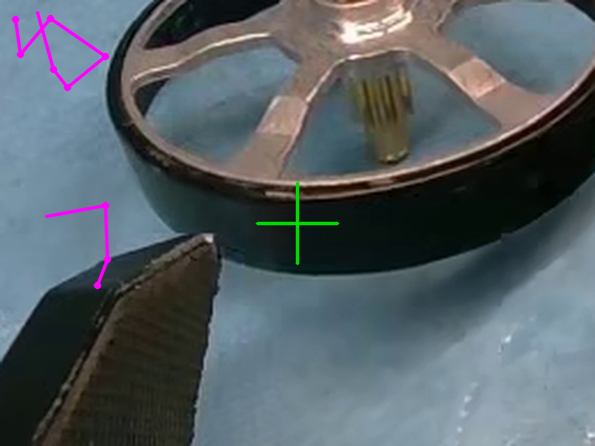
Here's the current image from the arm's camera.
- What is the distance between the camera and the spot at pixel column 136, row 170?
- 13 cm
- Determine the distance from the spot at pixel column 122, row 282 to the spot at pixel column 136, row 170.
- 5 cm
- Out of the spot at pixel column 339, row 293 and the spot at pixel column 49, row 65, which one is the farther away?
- The spot at pixel column 49, row 65
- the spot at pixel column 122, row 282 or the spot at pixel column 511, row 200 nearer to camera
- The spot at pixel column 122, row 282
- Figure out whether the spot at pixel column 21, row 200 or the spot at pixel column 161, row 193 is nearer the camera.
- The spot at pixel column 161, row 193
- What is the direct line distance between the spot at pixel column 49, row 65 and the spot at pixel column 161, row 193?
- 6 cm
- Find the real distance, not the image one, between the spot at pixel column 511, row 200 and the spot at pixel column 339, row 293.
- 4 cm
